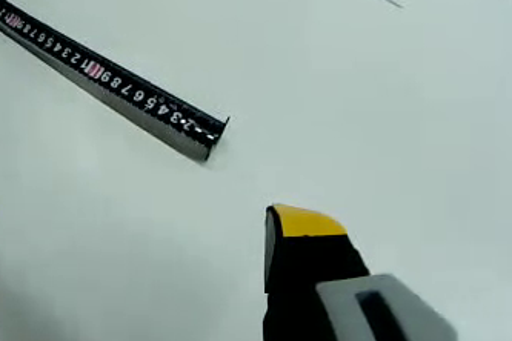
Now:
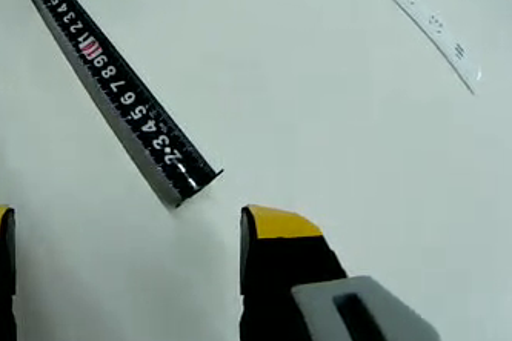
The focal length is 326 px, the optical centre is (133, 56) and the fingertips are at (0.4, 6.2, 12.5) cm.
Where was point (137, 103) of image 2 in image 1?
[147, 97]
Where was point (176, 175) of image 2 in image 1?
[198, 135]
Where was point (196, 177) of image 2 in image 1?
[211, 131]
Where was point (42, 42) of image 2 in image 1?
[49, 80]
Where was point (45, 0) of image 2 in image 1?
[40, 46]
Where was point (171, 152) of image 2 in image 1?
[186, 122]
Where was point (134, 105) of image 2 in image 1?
[145, 99]
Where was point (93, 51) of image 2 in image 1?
[97, 71]
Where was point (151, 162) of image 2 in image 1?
[175, 133]
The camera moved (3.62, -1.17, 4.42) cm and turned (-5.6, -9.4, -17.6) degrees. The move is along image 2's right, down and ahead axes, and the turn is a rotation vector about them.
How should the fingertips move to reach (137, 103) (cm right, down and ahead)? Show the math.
Same point in image 1: (147, 97)
Lens distortion: small
With the camera's turn undone = (147, 97) rotated by (5.6, 9.4, 17.6) degrees = (192, 76)
Disparity in x = 192 - 137 = 55 px
Pixels from centre = 192 - 133 = 59 px
Depth = (focal length * move right - pixels from centre * move ahead) / disparity = (326 * 3.62 - 59 * 4.42) / 55 = (1180.12 - 260.78) / 55 = 919.34 / 55 = 16.7 cm
Right of the camera = (x - centre x) * depth / focal length = (137 - 133) * 16.7 / 326 = 0.2 cm
Down from the camera = (y - centre y) * depth / focal length = (103 - 56) * 16.7 / 326 = 2.4 cm
From the fingertips = (right, down, depth) - fingertips = (0.2, 2.4, 16.7) - (0.4, 6.2, 12.5) = (-0.2, -3.8, 4.2) cm
Between the fingers? no
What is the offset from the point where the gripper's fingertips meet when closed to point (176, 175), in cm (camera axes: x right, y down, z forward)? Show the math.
Same point in image 1: (198, 135)
Lens distortion: small
With the camera's turn undone = (198, 135) rotated by (5.6, 9.4, 17.6) degrees = (230, 129)
Disparity in x = 230 - 176 = 54 px
Pixels from centre = 230 - 133 = 97 px
Depth = (focal length * move right - pixels from centre * move ahead) / disparity = (326 * 3.62 - 97 * 4.42) / 54 = (1180.12 - 428.74) / 54 = 751.38 / 54 = 13.9 cm
Right of the camera: about 1.9 cm
Down from the camera: about 5.4 cm
From the fingertips = (right, down, depth) - fingertips = (1.9, 5.4, 13.9) - (0.4, 6.2, 12.5) = (1.5, -0.8, 1.4) cm
Between the fingers? maybe
